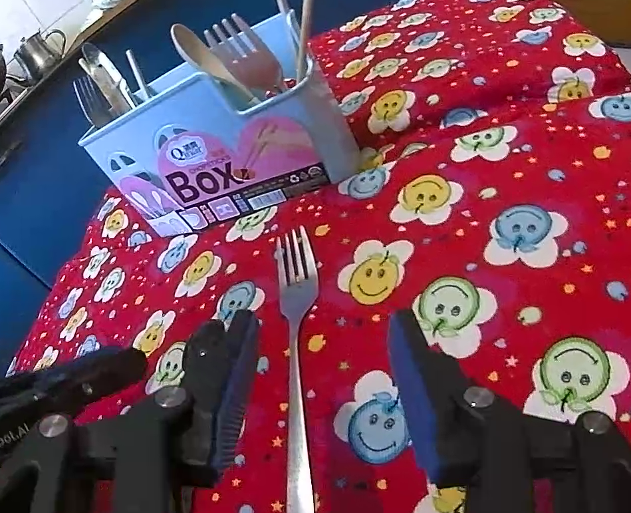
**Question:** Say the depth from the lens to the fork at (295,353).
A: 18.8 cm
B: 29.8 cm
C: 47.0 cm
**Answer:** A

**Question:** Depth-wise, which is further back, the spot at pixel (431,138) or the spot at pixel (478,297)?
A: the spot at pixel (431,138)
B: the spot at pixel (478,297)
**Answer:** A

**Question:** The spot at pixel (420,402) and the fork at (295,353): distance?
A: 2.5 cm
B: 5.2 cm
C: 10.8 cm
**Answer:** C

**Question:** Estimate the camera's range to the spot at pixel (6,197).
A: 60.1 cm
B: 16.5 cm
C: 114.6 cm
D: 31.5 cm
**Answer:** A

